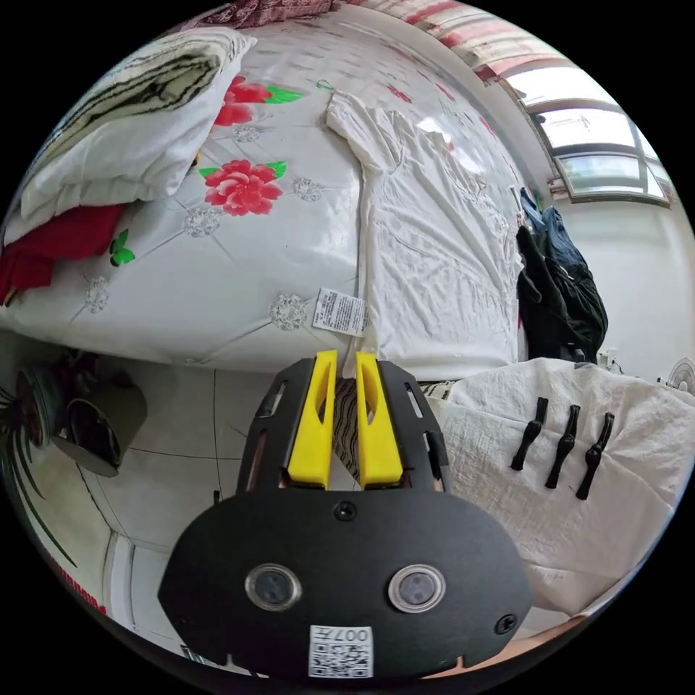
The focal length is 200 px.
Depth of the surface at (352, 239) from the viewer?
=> About 8 inches.
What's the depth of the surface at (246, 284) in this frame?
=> About 6 inches.
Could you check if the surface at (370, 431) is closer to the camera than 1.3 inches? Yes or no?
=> No.
